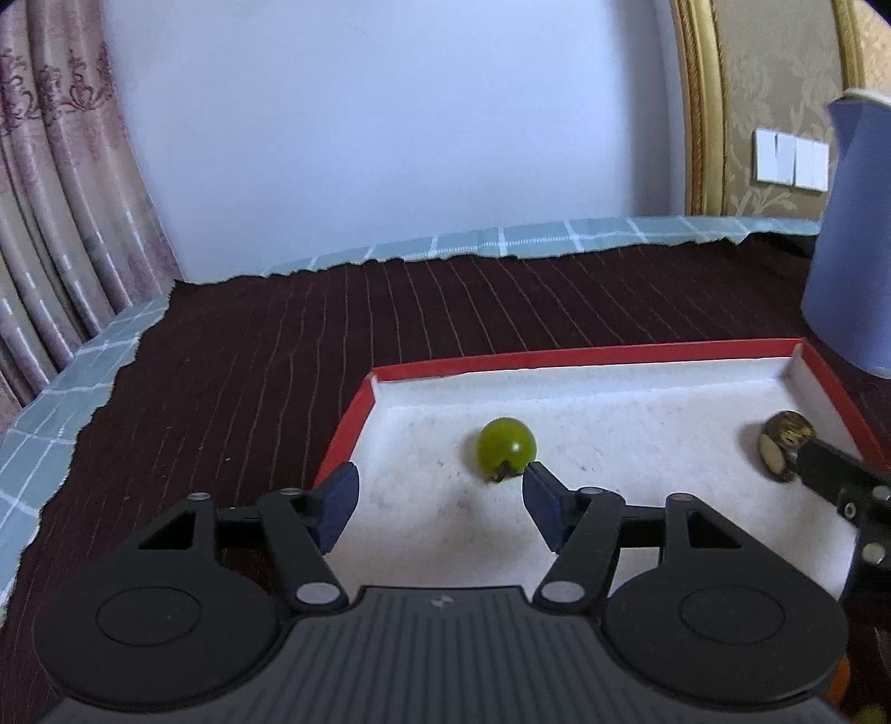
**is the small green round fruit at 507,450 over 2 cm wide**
Yes.

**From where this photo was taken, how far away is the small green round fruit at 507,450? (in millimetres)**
About 215 mm.

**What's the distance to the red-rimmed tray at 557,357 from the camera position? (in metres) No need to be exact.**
About 0.25 m.

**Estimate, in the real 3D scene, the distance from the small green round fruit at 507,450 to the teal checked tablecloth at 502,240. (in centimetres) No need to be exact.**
About 36 cm.

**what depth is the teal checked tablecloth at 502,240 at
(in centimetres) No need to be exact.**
About 51 cm.

